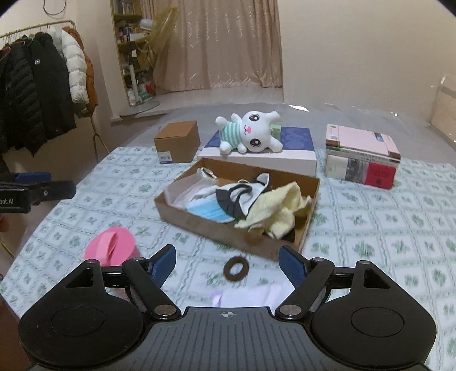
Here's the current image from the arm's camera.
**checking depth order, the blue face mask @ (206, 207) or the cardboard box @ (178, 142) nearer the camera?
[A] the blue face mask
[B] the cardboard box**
[A]

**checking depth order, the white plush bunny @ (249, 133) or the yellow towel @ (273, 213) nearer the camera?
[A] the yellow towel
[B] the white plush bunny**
[A]

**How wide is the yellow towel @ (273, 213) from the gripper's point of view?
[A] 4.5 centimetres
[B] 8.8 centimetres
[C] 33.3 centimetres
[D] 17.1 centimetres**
[B]

